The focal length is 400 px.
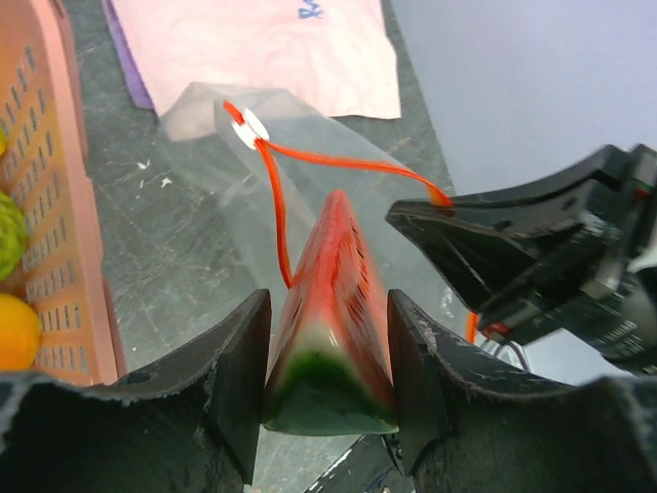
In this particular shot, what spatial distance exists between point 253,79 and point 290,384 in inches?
16.36

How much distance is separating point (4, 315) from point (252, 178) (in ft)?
0.850

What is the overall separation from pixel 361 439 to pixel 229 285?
0.824 ft

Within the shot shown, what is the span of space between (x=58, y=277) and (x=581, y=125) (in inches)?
26.52

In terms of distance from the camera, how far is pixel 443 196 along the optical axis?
0.732ft

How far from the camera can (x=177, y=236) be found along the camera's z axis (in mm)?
378

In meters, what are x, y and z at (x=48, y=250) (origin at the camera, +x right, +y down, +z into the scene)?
(-0.164, 0.002, 0.227)

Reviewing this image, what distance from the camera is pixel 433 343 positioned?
9.3 centimetres

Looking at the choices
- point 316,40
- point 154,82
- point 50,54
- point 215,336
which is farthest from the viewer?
point 316,40

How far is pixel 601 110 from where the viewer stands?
1.881 feet

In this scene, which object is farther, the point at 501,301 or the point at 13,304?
the point at 13,304

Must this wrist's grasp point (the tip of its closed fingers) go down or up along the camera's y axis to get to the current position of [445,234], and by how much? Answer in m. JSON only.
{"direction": "up", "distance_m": 0.025}

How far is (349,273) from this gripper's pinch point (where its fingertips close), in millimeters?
13

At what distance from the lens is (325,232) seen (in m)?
0.174

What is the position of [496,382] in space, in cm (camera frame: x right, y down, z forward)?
(2.8, 2.3, 6.8)

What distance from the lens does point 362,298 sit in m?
0.153

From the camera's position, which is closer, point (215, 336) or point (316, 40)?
point (215, 336)

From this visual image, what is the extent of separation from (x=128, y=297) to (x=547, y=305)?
318mm

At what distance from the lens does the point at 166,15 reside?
1.297ft

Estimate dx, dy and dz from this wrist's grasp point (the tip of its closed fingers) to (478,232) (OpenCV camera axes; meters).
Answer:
(0.074, -0.026, 0.050)

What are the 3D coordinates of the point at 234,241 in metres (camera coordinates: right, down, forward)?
(-0.104, -0.004, 0.417)

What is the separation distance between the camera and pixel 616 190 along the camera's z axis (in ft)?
0.534

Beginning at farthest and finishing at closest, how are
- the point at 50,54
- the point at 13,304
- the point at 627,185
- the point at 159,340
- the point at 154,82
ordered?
the point at 154,82
the point at 159,340
the point at 13,304
the point at 50,54
the point at 627,185

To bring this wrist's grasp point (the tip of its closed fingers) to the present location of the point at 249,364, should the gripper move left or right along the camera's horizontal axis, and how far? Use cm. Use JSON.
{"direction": "left", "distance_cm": 2.0}

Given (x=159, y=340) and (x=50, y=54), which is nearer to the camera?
(x=50, y=54)

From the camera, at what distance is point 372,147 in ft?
1.896

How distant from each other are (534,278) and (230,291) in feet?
0.977
